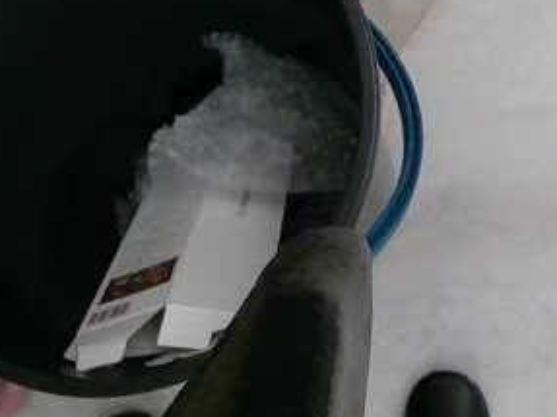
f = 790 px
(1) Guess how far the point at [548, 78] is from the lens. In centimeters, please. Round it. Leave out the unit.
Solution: 63
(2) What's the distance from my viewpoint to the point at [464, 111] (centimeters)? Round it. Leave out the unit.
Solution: 64
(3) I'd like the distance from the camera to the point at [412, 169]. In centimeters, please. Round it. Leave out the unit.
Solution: 45
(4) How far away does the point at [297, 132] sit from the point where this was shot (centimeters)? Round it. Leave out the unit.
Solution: 56
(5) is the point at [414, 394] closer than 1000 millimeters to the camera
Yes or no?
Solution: yes
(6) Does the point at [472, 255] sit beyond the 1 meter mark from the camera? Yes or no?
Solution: no
